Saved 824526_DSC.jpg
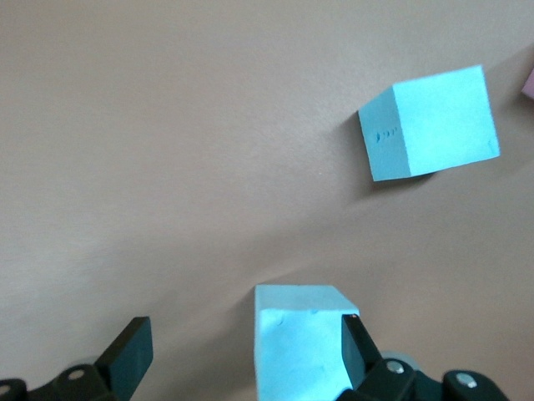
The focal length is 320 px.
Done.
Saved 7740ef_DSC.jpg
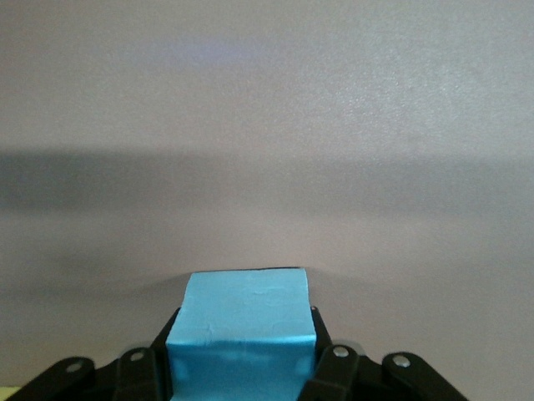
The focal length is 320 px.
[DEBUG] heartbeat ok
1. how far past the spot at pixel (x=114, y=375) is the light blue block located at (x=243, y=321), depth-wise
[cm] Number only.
2.1
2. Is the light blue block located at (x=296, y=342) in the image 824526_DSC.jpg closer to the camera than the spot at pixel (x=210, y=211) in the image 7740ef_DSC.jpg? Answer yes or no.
no
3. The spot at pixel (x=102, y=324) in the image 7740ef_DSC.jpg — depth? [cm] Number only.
17.9
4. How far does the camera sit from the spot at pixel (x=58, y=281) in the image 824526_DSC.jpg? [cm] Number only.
24.2
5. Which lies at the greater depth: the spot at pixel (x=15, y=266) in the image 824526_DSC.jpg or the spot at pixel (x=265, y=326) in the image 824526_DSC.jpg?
spot at pixel (x=15, y=266) in the image 824526_DSC.jpg
